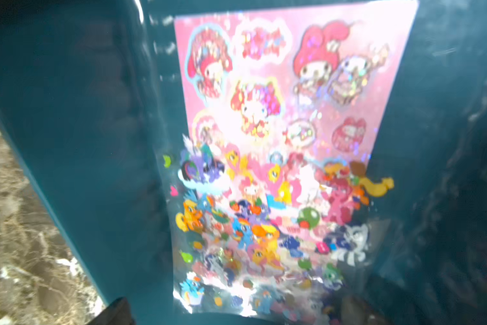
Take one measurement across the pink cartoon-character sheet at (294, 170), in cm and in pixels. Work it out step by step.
Actual span ≈ 18.2 cm
Endpoints: (293, 322), (296, 8)
Apparent span = √((296 - 293)² + (322 - 8)²) = 314 px
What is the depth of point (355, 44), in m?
0.09
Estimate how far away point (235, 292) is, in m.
0.17
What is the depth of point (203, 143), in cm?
13.1
